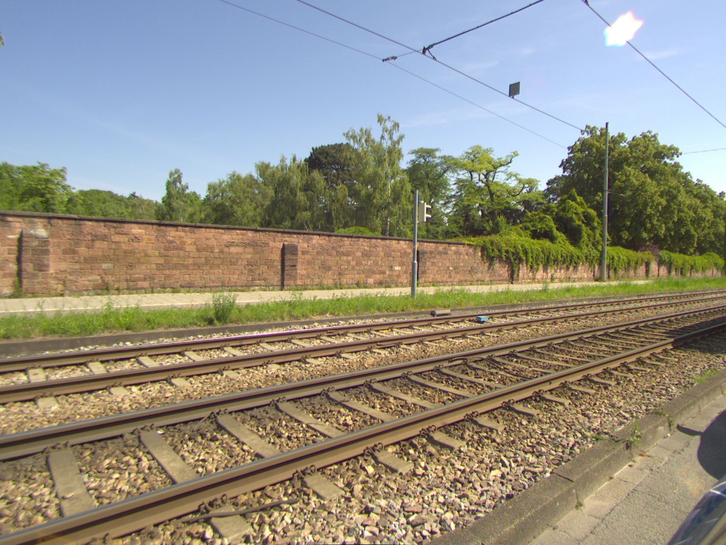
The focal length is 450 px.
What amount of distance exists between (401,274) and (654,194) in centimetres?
3797

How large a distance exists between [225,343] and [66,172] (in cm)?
7279

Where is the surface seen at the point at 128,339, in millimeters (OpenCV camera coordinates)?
(-3813, 1055, 7321)

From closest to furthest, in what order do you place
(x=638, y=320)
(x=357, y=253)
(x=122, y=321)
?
(x=122, y=321) → (x=638, y=320) → (x=357, y=253)

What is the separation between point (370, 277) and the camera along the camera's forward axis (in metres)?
18.5

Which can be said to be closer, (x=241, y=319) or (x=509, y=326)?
(x=241, y=319)

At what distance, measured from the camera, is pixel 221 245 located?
14383 millimetres

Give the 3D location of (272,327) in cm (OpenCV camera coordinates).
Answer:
(-181, 105, 903)

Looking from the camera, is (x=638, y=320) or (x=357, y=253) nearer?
(x=638, y=320)

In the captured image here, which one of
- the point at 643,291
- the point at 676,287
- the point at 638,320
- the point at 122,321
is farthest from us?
the point at 676,287

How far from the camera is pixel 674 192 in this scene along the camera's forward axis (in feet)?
153

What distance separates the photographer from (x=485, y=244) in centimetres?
2352

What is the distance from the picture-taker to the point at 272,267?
15.6 m

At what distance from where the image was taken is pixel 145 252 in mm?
12964

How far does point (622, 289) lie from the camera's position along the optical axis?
21125 mm

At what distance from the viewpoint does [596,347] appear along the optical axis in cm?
837

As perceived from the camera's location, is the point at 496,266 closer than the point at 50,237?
No

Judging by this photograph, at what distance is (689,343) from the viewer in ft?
29.3

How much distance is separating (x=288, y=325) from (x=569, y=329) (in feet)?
20.6

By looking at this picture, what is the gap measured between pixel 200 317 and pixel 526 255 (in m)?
21.0

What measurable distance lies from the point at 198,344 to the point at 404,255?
44.0 ft

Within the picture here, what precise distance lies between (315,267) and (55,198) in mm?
56058

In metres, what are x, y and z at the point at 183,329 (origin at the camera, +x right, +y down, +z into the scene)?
(-3.15, 0.96, 7.92)
